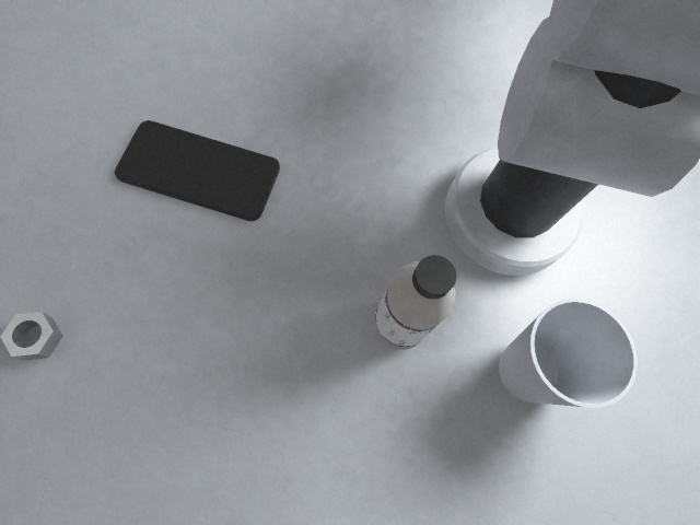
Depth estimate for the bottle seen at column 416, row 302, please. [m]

0.382 m

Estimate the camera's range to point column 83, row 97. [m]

0.564 m

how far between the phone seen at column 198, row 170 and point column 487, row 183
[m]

0.300 m

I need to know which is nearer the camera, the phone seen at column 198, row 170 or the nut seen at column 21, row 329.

the nut

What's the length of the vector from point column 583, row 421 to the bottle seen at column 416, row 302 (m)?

0.235 m

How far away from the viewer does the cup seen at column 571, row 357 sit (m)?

0.473 m

